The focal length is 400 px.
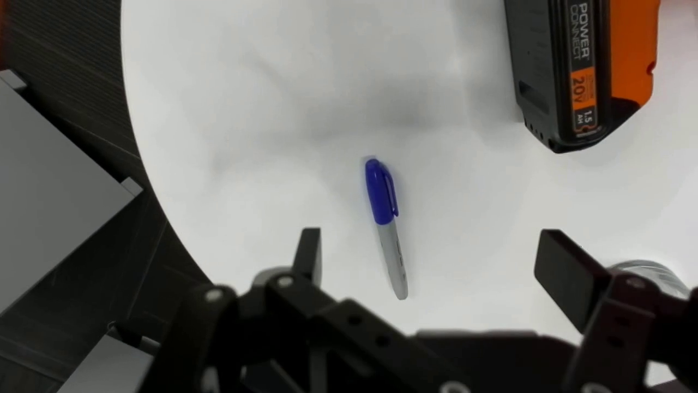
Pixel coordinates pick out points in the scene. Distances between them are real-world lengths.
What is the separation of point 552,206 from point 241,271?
0.289 metres

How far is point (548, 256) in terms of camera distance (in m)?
0.149

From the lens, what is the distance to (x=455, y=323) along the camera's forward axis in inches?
15.66

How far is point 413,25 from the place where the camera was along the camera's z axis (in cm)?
27.3

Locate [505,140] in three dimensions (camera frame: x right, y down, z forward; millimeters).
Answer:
(116, -44, 304)

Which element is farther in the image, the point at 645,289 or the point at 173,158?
the point at 173,158

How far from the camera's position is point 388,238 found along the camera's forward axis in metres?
0.345

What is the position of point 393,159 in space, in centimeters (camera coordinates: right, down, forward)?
(3.3, -3.1, 32.2)

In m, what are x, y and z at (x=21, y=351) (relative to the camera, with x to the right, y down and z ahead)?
(-1.361, 0.634, 1.647)

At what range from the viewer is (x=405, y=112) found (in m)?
0.302

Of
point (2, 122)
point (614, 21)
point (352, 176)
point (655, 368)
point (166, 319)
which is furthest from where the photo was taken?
point (166, 319)

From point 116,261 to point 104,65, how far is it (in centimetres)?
67.8

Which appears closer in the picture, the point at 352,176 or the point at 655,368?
the point at 352,176

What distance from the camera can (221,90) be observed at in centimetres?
30.9

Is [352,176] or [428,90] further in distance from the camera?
[352,176]

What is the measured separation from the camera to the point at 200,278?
134.3 cm

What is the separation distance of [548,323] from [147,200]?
116.0cm

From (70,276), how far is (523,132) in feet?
5.336

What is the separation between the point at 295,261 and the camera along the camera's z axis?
12.9 cm

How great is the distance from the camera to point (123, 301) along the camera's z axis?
1.451 meters

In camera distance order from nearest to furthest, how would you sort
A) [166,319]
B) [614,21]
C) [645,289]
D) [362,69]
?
[645,289]
[614,21]
[362,69]
[166,319]

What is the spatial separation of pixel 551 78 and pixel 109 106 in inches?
44.93

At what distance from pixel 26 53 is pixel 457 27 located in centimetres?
118.3
